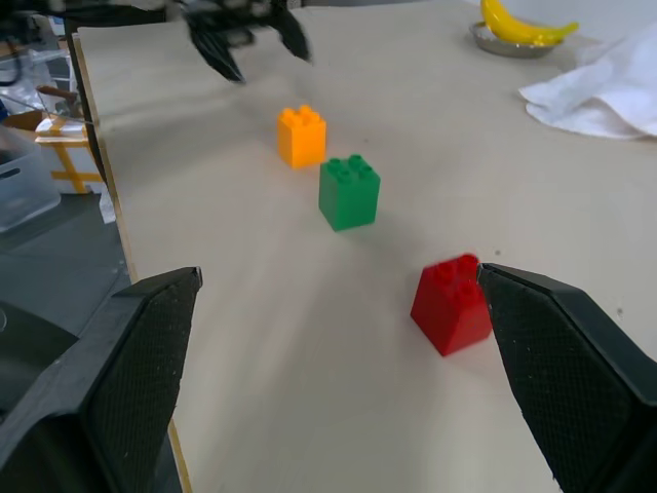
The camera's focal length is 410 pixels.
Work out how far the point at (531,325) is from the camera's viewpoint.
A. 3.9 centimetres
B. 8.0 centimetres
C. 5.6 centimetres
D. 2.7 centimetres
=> B
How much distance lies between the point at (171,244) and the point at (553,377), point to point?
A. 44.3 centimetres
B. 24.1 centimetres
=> B
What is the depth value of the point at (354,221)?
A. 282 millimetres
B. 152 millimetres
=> A
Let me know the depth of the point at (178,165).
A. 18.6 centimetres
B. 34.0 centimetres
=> B
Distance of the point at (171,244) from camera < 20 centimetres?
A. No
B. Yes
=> A
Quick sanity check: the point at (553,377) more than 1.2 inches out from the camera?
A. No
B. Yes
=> B
